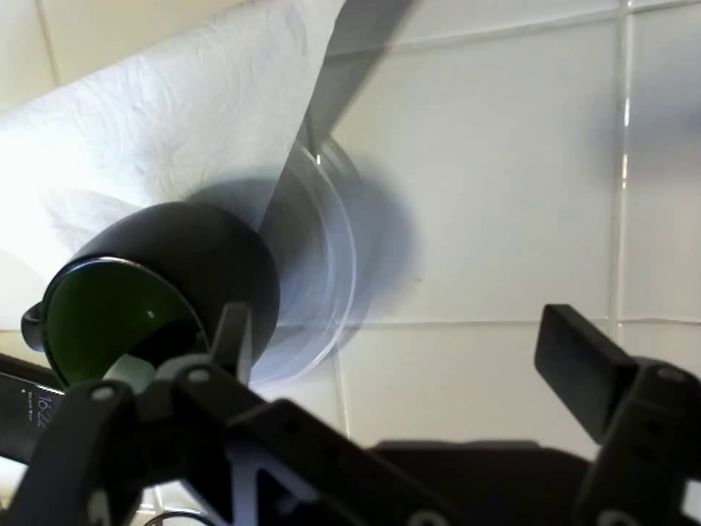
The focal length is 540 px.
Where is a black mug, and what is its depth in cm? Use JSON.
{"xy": [176, 261], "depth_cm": 23.1}
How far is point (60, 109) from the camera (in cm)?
28.2
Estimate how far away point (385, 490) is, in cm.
7.4
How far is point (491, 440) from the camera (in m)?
0.317
